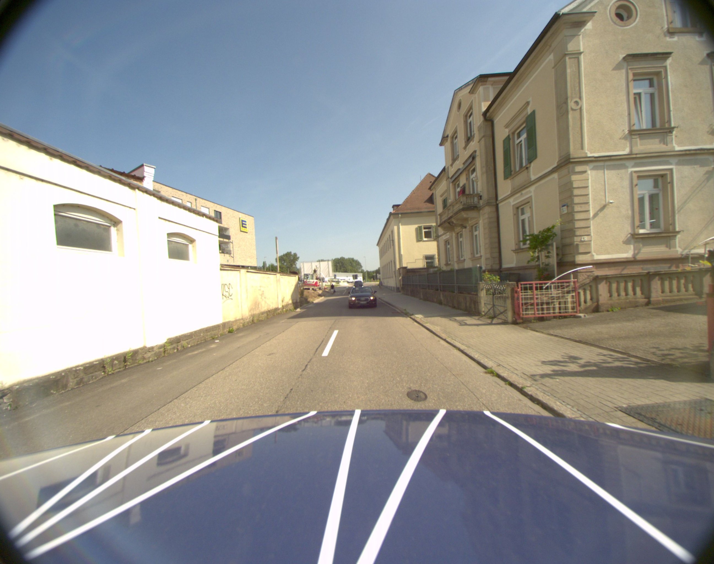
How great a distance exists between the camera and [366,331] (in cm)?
838

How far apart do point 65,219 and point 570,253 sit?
44.8 feet

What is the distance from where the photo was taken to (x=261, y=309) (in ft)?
40.3

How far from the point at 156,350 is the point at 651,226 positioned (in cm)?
1613

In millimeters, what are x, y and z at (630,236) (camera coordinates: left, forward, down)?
(-9655, 8883, -1709)

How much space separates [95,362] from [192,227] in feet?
13.9

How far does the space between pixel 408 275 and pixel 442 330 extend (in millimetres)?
19331

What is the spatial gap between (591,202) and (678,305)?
400cm

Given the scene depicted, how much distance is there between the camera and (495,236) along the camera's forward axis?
13657 mm

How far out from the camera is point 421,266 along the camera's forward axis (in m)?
29.4

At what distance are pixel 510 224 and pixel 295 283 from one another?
14151 millimetres

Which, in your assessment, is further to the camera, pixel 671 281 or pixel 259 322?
pixel 259 322

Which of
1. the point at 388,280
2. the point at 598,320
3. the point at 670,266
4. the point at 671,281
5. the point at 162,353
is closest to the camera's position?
the point at 162,353

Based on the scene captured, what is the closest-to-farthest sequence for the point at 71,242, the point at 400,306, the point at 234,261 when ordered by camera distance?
the point at 71,242
the point at 400,306
the point at 234,261

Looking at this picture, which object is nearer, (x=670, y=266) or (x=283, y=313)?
(x=670, y=266)

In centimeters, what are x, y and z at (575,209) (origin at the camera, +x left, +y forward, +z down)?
(-761, 879, -262)

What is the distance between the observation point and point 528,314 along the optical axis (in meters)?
7.15

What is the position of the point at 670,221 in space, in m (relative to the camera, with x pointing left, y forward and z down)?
(-11.01, 8.85, -2.23)

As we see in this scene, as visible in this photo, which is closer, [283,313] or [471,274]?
[471,274]

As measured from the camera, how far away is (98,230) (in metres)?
5.00

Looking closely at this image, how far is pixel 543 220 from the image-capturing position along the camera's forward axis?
1035 centimetres

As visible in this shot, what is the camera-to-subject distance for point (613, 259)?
8.88 meters

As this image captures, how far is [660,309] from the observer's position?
6869 mm
